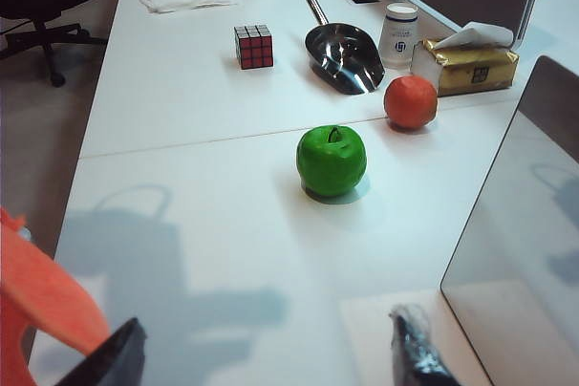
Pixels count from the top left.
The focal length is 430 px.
* **L/R of the green apple w.r.t. gripper:** right
* **tool tip to the green apple along axis (cm):** 32.5
